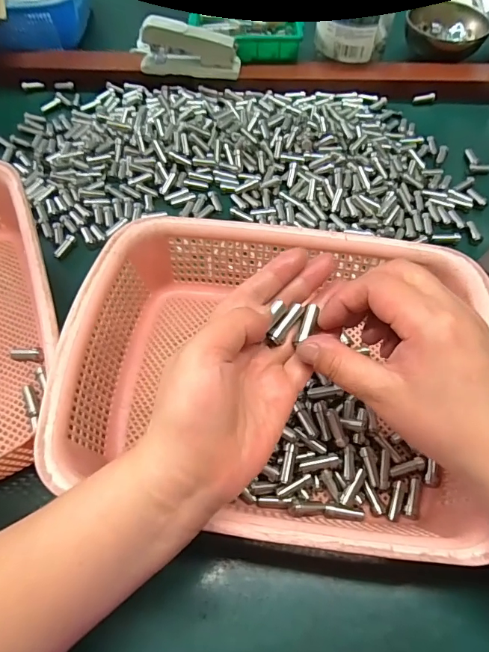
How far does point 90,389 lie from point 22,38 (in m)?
0.514

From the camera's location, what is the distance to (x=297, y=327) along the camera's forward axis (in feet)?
0.833

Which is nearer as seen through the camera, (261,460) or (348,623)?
(261,460)

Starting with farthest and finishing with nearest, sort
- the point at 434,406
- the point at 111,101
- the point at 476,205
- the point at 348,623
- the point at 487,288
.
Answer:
1. the point at 111,101
2. the point at 476,205
3. the point at 487,288
4. the point at 348,623
5. the point at 434,406

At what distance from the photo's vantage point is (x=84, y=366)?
0.299 meters

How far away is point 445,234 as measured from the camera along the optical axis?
1.420 ft

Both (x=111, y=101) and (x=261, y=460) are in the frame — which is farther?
(x=111, y=101)

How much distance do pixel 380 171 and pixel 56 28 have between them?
0.461m

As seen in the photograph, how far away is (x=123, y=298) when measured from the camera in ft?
1.120

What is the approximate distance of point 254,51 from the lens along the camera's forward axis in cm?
54.5

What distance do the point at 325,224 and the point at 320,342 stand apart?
0.238 metres

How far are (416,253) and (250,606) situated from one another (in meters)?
0.271

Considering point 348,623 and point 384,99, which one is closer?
point 348,623

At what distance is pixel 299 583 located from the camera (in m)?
0.286

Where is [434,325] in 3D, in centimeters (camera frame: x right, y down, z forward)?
(9.0, 0.0, 20.6)

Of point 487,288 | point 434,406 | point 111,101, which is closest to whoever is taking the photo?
point 434,406

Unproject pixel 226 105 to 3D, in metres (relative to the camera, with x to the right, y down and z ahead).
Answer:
(-0.021, -0.266, 0.522)

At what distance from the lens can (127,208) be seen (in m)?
0.447

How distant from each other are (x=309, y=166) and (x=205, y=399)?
35.7cm

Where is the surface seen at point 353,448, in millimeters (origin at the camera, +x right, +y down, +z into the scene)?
(77, 87, 308)

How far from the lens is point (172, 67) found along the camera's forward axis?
21.07 inches

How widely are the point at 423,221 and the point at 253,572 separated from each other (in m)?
0.356

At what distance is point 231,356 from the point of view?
220 mm
